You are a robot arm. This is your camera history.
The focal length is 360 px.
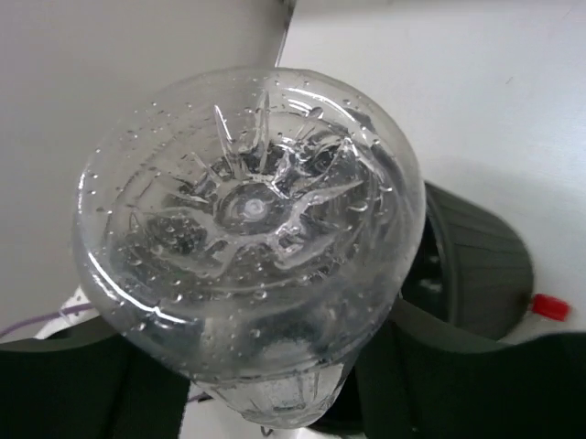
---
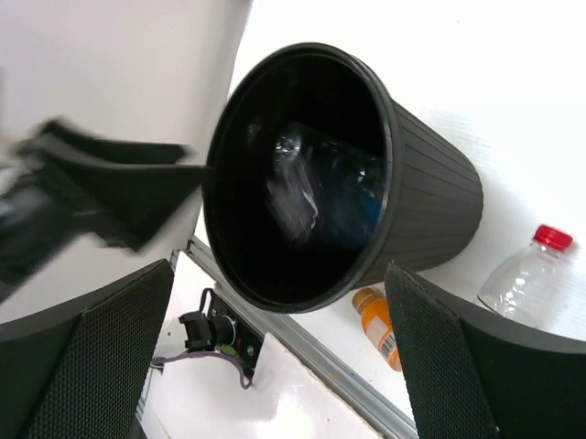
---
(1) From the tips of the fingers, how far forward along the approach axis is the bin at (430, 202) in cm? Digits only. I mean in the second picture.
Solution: 12.5
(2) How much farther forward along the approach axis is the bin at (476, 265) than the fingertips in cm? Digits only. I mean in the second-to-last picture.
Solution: 6.6
